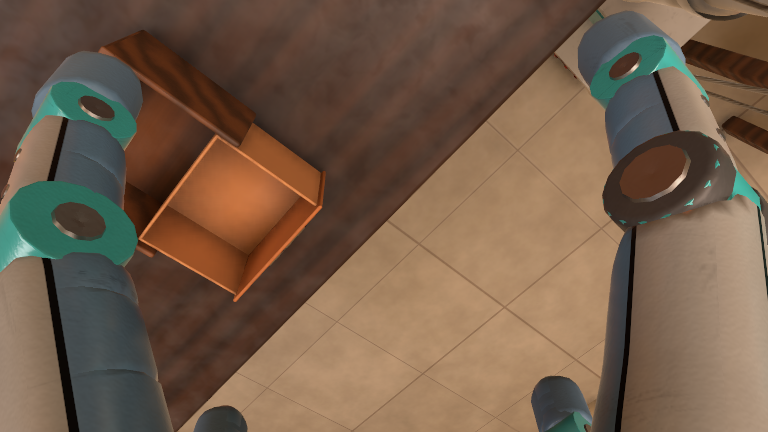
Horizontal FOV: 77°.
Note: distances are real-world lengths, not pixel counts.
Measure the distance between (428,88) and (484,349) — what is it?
1478 mm

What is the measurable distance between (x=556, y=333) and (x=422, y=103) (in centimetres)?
150.7

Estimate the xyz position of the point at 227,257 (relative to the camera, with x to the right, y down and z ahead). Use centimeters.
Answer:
(-17.9, 4.7, 55.2)

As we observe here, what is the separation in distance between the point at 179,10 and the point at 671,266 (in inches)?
19.79

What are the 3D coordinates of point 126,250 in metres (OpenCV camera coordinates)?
(-0.033, 0.004, 0.062)

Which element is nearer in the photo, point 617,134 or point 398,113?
point 617,134

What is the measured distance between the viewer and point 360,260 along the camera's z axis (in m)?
1.568

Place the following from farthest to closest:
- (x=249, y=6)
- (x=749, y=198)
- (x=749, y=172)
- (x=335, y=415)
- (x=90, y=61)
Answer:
(x=335, y=415) > (x=749, y=172) > (x=249, y=6) > (x=90, y=61) > (x=749, y=198)

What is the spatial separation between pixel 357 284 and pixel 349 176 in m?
1.100

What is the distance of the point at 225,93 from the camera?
48.7cm

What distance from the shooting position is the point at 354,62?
489 millimetres

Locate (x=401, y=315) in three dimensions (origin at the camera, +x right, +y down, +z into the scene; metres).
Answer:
(0.061, 0.349, 1.694)

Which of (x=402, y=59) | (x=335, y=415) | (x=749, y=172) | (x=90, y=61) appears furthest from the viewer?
(x=335, y=415)

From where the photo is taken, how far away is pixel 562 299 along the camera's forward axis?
5.586 ft

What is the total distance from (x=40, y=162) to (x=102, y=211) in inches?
0.43

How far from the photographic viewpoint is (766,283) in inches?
2.01

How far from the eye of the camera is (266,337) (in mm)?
664

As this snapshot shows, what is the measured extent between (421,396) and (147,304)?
4.884 feet

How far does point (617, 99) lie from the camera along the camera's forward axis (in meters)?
0.078

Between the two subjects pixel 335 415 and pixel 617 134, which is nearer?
pixel 617 134

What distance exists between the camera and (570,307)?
1.723 meters

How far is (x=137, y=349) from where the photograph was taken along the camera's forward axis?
0.053m

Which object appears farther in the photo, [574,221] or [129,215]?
[574,221]
